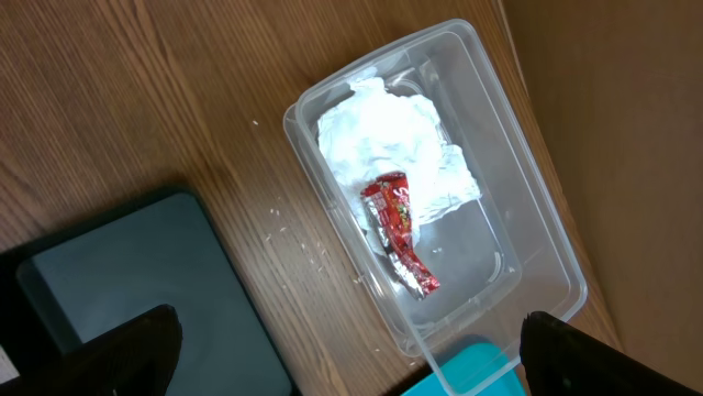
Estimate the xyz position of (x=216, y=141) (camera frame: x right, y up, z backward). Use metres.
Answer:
(-0.139, 0.059, -0.361)

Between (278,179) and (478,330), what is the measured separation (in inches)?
12.25

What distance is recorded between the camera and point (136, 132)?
1.118ft

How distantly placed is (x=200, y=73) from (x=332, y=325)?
301 millimetres

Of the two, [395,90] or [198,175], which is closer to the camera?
[198,175]

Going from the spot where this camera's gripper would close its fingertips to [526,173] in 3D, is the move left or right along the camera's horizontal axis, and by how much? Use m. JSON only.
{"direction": "right", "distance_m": 0.175}

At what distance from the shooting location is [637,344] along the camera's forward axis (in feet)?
1.63

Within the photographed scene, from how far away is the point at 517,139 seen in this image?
0.35m

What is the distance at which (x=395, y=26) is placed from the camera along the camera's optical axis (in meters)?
0.41

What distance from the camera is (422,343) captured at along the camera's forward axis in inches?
14.25

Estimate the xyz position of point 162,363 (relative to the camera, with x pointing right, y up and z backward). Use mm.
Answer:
(-47, -40, -86)

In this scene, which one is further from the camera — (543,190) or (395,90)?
(395,90)

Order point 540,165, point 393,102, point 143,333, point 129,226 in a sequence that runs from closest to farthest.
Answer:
point 143,333 → point 129,226 → point 393,102 → point 540,165

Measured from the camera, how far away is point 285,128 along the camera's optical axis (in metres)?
0.38

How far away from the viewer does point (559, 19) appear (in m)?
0.40

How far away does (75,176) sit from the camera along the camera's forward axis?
1.074 feet

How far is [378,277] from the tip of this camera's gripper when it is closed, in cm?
29.8

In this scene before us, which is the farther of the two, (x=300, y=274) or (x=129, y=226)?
(x=300, y=274)

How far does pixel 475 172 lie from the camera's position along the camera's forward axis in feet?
1.42

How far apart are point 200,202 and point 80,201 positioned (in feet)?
0.34

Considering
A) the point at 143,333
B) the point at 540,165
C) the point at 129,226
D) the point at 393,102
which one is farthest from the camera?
the point at 540,165

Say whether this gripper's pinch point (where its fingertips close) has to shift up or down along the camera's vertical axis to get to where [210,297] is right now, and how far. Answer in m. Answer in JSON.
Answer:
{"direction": "down", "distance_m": 0.065}

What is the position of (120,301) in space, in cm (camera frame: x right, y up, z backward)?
(-22.4, -9.8, -33.9)

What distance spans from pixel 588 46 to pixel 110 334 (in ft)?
1.57

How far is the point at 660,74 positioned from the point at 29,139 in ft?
1.92

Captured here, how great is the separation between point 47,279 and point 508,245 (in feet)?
1.61

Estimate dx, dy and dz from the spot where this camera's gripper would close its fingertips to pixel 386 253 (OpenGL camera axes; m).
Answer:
(0.035, -0.022, -0.278)
